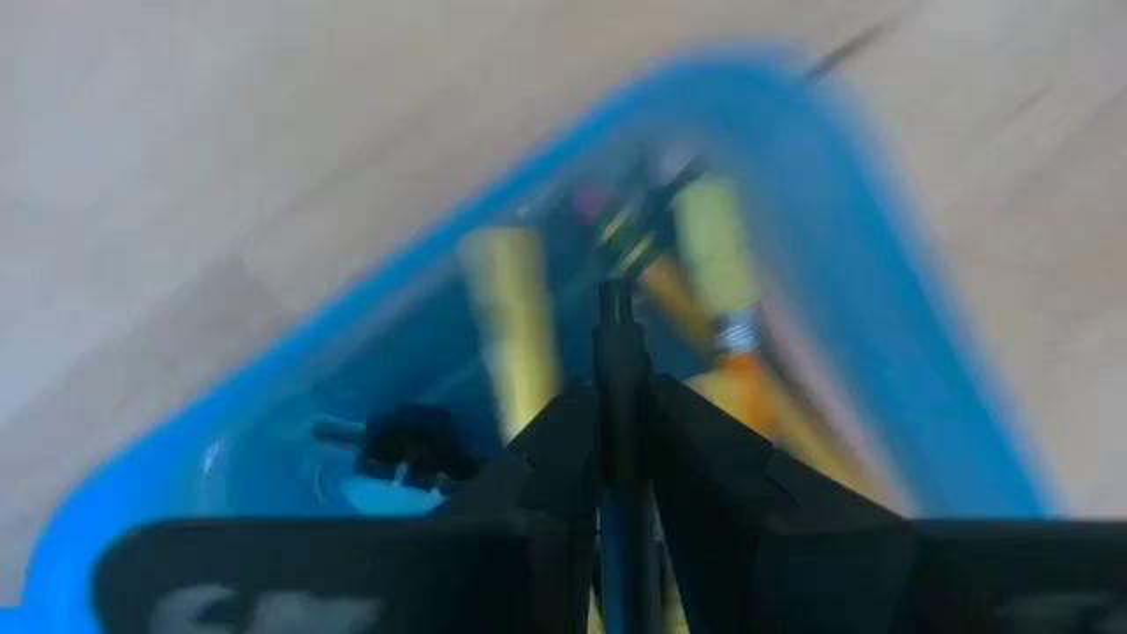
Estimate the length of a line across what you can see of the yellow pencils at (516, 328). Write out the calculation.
Physical size ≈ 1.5 cm
Edges: (481, 336), (552, 321)
Size in pixels = √((552 − 481)² + (336 − 321)²) = 73 px
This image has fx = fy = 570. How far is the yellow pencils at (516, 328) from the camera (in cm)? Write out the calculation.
Depth = focal length × physical size ÷ size in pixels = 570 × 1.5 ÷ 73 = 11.7 cm
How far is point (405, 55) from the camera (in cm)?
10.8
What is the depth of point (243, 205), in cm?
10.6
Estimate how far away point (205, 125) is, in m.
0.103
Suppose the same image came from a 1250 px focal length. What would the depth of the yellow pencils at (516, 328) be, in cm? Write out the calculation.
Depth = focal length × physical size ÷ size in pixels = 1250 × 1.5 ÷ 73 = 25.7 cm
